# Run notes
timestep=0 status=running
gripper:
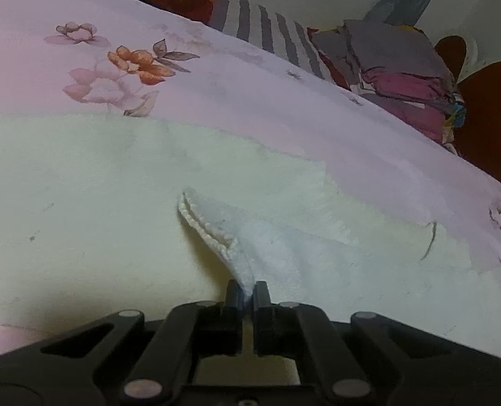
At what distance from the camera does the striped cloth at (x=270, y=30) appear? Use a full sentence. The distance from the camera to the striped cloth at (x=270, y=30) comes out to 133.9 centimetres.
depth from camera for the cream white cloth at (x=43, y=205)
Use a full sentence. Looking through the camera, the cream white cloth at (x=43, y=205) is about 15.4 centimetres away.
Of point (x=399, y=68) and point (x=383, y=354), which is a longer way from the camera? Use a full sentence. Between point (x=399, y=68) and point (x=383, y=354), the one lying at greater depth is point (x=399, y=68).
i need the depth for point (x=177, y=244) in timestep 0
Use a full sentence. Measured from the camera, point (x=177, y=244) in timestep 0 is 17.9 centimetres away.
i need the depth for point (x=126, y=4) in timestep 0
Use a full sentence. The range from the camera to point (x=126, y=4) in timestep 0 is 33.4 centimetres.
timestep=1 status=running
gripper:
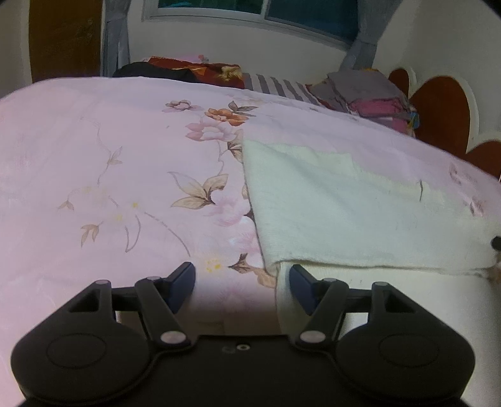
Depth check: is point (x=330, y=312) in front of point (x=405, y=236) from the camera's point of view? yes
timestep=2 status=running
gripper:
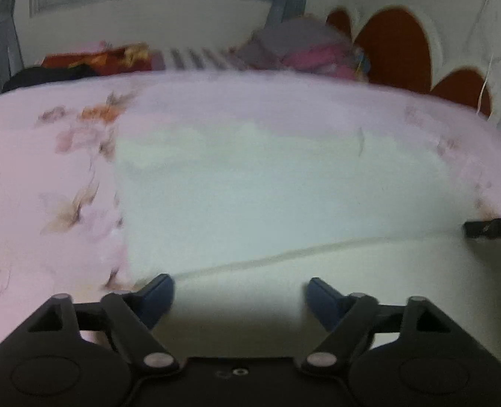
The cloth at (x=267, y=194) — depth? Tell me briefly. The camera depth at the cloth at (x=267, y=194) is 21.5 centimetres.
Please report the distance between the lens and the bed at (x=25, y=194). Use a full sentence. Along the camera's viewing axis, the bed at (x=25, y=194) is 16.8 centimetres out.
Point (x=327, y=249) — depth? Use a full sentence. The distance from the camera to point (x=327, y=249) comes out to 18.4 centimetres.
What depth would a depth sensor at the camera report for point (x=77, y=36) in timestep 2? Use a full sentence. Point (x=77, y=36) in timestep 2 appears at a camera distance of 119.7 centimetres.
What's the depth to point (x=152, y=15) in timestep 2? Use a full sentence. From the lens, point (x=152, y=15) in timestep 2 is about 132.4 centimetres away.
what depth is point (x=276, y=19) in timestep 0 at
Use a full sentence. Seen from the camera, point (x=276, y=19) in timestep 0 lies at a depth of 150.6 centimetres.
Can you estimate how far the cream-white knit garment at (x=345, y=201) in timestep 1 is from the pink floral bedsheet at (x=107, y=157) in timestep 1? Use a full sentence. As the crow flies, the pink floral bedsheet at (x=107, y=157) in timestep 1 to the cream-white knit garment at (x=345, y=201) in timestep 1 is 24.0 centimetres.
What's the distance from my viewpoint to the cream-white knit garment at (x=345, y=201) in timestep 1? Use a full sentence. As far as I can tell, the cream-white knit garment at (x=345, y=201) in timestep 1 is 22.4 centimetres from the camera.
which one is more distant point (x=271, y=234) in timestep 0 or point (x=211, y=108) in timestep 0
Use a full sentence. From the camera's viewpoint, the farther of point (x=271, y=234) in timestep 0 and point (x=211, y=108) in timestep 0 is point (x=211, y=108) in timestep 0.
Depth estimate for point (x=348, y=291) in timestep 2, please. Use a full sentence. Point (x=348, y=291) in timestep 2 lies at roughly 16.2 centimetres from the camera.
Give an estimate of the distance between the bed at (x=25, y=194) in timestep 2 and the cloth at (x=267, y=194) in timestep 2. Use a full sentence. The cloth at (x=267, y=194) in timestep 2 lies at a distance from the bed at (x=25, y=194) in timestep 2 of about 19.8 centimetres.
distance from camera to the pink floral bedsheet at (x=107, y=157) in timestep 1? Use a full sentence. The camera sees the pink floral bedsheet at (x=107, y=157) in timestep 1 at a depth of 19.9 centimetres.
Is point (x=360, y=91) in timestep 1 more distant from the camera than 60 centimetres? yes
